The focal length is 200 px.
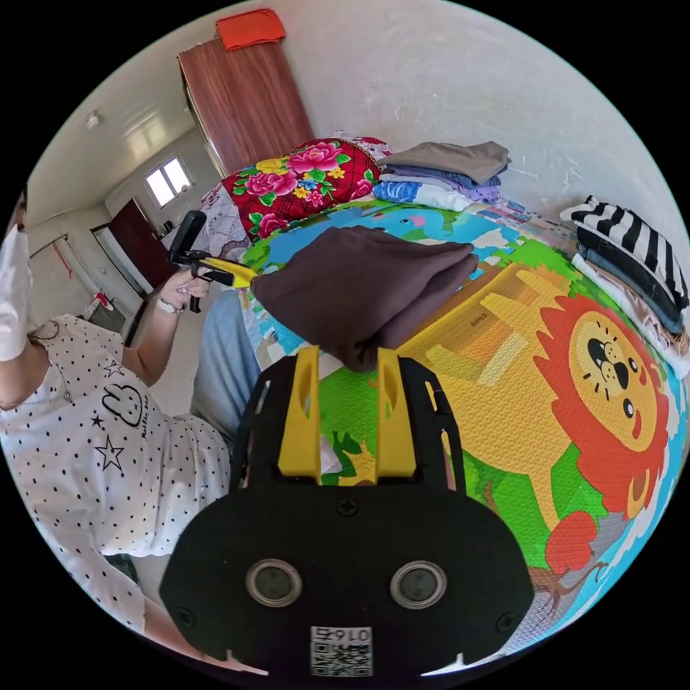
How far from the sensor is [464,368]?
0.841 feet

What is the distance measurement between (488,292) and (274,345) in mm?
439

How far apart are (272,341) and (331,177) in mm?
943

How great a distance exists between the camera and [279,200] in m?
0.748

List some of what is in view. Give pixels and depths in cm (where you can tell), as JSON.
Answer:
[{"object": "folded long sleeve", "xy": [367, 288]}, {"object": "play mat", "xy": [503, 345], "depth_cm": 25.6}]

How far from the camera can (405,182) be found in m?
0.659

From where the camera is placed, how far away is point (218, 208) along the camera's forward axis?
772 millimetres

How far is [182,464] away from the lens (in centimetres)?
31.4

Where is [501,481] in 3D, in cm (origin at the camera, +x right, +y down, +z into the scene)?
(17.1, 14.2, 15.9)

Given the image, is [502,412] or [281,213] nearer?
[502,412]

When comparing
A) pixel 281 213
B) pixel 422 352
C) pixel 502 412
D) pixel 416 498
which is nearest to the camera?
pixel 416 498

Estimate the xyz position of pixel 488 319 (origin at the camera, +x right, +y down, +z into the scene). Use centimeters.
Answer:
(23.6, -5.7, 29.1)

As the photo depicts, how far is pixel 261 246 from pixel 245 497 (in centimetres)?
93.2

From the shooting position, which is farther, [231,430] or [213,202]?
[213,202]

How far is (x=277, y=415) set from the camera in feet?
0.249

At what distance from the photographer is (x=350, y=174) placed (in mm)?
805

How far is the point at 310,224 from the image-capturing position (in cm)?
76.3

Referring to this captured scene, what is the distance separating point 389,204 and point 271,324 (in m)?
0.759
